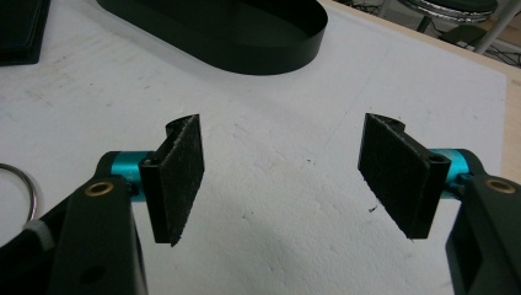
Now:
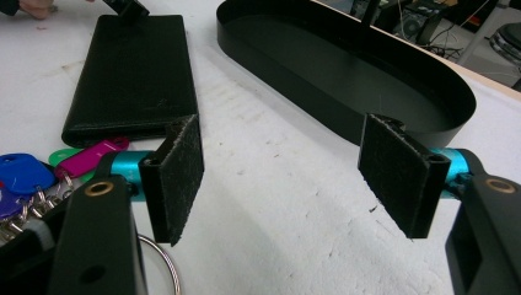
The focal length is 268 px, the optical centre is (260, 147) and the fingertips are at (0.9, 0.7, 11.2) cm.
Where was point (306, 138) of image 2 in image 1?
[179, 70]
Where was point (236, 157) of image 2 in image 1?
[106, 93]
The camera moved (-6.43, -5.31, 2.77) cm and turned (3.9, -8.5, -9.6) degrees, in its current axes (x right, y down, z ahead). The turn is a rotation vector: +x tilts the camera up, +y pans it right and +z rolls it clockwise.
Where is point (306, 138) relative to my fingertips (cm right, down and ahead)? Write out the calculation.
Match in image 1: (179, 70)
Lens distortion: small
Corrected for the turn = (179, 70) rotated by (-3.9, 8.5, 9.6) degrees = (233, 83)
Shift in x = 233 - 306 = -73 px
Pixels from centre = 233 - 260 = -27 px
Depth = (focal length * move right - pixels from centre * move ahead) / shift = (268 * (-6.43) - (-27) * 2.77) / (-73) = (-1723.24 - (-74.79)) / (-73) = -1648.45 / (-73) = 22.6 cm
Right of the camera = (x - centre x) * depth / focal length = (306 - 260) * 22.6 / 268 = 3.9 cm
Down from the camera = (y - centre y) * depth / focal length = (138 - 147) * 22.6 / 268 = -0.8 cm
Offset = (right, down, depth) - fingertips = (3.9, -0.8, 22.6) - (0.9, 0.7, 11.2) = (3.0, -1.5, 11.4) cm
Is that point where the fingertips would close? no
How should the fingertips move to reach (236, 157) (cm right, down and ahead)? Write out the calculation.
Match in image 1: (106, 93)
Lens distortion: small
Corrected for the turn = (106, 93) rotated by (-3.9, 8.5, 9.6) degrees = (165, 95)
Shift in x = 165 - 236 = -71 px
Pixels from centre = 165 - 260 = -95 px
Depth = (focal length * move right - pixels from centre * move ahead) / shift = (268 * (-6.43) - (-95) * 2.77) / (-71) = (-1723.24 - (-263.15)) / (-71) = -1460.09 / (-71) = 20.6 cm
Right of the camera = (x - centre x) * depth / focal length = (236 - 260) * 20.6 / 268 = -1.8 cm
Down from the camera = (y - centre y) * depth / focal length = (157 - 147) * 20.6 / 268 = 0.8 cm
Offset = (right, down, depth) - fingertips = (-1.8, 0.8, 20.6) - (0.9, 0.7, 11.2) = (-2.7, 0.1, 9.4) cm
Is that point where the fingertips would close? no
